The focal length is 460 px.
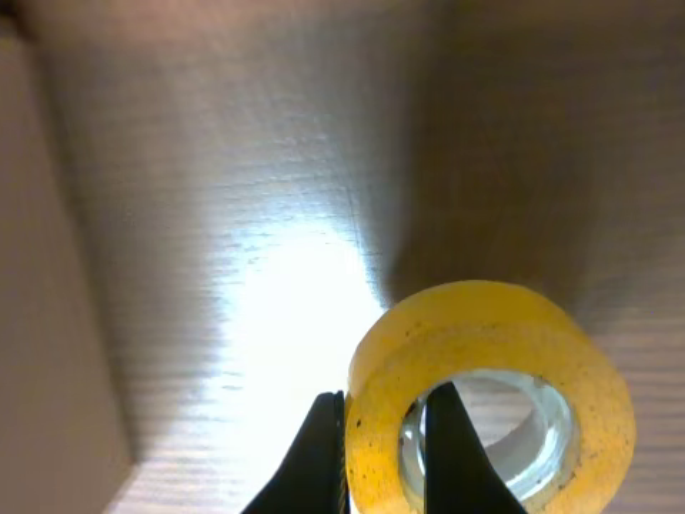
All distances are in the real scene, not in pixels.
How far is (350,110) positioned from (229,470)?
121 mm

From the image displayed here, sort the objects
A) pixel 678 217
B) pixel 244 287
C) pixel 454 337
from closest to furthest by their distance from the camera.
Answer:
pixel 454 337 < pixel 678 217 < pixel 244 287

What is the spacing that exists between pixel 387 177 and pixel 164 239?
63 mm

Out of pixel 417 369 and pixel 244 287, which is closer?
pixel 417 369

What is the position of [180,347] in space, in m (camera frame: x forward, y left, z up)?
(0.141, 0.047, -0.027)

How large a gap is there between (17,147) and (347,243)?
0.08m

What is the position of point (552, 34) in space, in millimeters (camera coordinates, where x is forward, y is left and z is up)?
(94, -45, 47)

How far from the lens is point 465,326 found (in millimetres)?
80

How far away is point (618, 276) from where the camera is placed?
0.11m

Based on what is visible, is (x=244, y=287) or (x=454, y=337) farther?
(x=244, y=287)

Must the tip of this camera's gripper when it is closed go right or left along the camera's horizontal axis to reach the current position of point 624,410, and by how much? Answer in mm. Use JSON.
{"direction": "right", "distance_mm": 46}

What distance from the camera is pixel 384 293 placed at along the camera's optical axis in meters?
0.12

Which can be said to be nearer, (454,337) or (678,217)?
(454,337)

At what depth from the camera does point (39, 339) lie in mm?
119

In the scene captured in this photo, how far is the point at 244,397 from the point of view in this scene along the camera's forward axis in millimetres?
143

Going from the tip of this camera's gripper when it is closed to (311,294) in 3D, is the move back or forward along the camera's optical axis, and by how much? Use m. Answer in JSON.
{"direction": "forward", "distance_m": 0.032}

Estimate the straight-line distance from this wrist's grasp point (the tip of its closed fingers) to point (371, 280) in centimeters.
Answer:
3.9

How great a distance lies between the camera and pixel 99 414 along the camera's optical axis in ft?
0.47

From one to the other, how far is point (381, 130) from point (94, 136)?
2.89 inches

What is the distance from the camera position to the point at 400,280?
0.12 meters

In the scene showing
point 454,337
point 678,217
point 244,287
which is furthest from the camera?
point 244,287

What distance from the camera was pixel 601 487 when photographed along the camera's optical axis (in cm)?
8.8

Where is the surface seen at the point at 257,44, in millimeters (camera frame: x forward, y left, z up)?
(106, 19, 48)

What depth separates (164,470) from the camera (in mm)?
160

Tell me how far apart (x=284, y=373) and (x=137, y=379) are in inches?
1.88

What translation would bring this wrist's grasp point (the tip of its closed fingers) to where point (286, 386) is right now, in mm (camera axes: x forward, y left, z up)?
(44, 24, -4)

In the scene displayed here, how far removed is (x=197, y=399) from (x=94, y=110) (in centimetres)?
8.6
